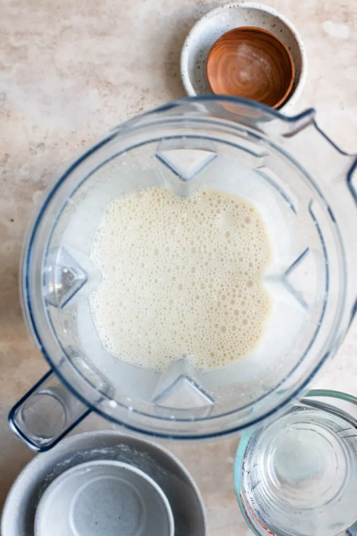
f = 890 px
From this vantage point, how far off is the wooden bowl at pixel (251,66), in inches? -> approximately 26.5 in
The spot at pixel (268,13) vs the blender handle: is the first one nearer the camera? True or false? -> false
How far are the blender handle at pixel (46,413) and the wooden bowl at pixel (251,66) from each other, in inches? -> approximately 11.8 in
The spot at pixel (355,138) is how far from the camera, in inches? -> approximately 26.9 in
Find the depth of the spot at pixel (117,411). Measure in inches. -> approximately 22.5 in
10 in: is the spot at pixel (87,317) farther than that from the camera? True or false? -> true
